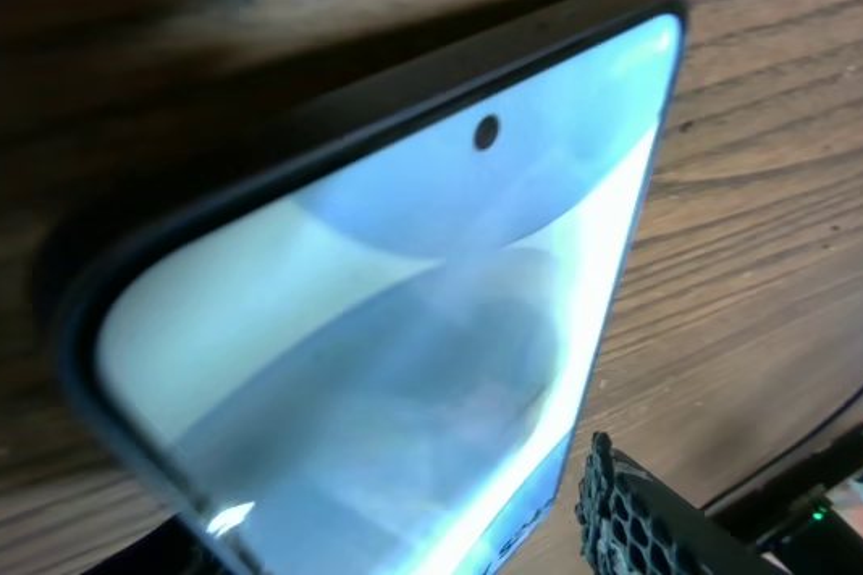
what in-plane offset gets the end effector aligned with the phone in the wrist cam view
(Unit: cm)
1 cm left, 4 cm up.
